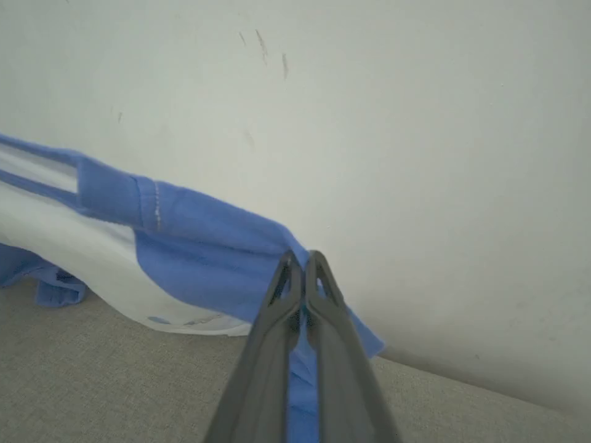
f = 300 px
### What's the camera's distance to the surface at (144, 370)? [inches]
About 9.8 in

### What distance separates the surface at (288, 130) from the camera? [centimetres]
About 23.7 cm

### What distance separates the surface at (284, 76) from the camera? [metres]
About 0.212 m

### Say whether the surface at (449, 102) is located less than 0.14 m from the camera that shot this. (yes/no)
No

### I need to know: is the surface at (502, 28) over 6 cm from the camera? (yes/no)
Yes

